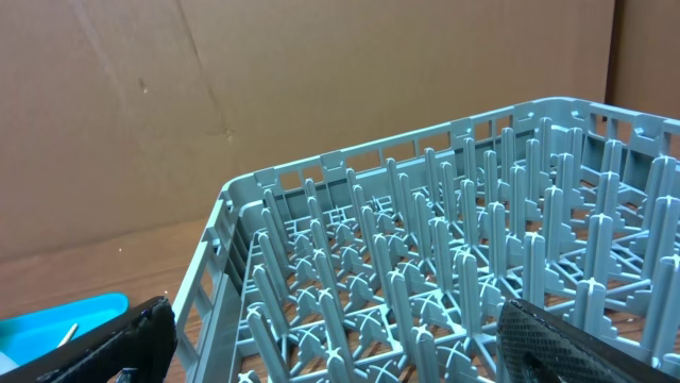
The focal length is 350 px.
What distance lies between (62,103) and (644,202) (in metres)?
0.794

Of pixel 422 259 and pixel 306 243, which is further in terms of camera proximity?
pixel 306 243

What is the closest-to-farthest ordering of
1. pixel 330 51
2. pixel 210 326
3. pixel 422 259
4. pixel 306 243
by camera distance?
pixel 210 326 < pixel 422 259 < pixel 306 243 < pixel 330 51

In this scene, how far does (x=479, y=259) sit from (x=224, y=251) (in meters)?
0.264

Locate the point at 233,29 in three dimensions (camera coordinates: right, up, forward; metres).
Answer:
(-0.157, 0.243, 0.519)

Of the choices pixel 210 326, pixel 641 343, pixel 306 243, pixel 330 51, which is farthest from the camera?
pixel 330 51

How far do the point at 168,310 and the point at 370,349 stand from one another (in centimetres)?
24.3

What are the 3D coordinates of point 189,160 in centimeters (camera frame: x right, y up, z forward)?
(-25.7, 5.2, 60.1)

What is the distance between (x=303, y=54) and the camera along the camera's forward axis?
540 millimetres

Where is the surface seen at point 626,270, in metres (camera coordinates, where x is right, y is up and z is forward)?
(0.253, -0.070, 0.298)

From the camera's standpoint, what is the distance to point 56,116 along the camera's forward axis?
0.558m

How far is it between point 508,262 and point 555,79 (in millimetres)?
408

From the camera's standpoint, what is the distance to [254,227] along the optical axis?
0.490 metres

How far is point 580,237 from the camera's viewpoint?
1.176ft

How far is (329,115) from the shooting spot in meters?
0.582

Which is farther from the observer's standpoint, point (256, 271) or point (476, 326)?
point (256, 271)

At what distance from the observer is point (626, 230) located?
34.2cm

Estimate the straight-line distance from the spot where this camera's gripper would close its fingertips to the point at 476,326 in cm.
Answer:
19.8

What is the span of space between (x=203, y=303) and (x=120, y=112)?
430 millimetres

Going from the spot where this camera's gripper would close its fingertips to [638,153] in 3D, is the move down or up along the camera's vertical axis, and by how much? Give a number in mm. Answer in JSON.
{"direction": "up", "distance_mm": 74}

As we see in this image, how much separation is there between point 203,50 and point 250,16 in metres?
0.090

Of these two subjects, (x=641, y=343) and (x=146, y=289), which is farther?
(x=146, y=289)

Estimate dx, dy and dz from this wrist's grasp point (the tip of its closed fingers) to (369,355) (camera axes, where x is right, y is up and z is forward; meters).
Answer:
(0.028, -0.106, 0.198)

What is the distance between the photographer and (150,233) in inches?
24.77

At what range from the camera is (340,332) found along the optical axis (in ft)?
0.866

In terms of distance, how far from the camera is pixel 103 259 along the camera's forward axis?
57.8 centimetres

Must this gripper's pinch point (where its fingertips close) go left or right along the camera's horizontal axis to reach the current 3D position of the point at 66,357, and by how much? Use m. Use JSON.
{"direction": "left", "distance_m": 0.048}
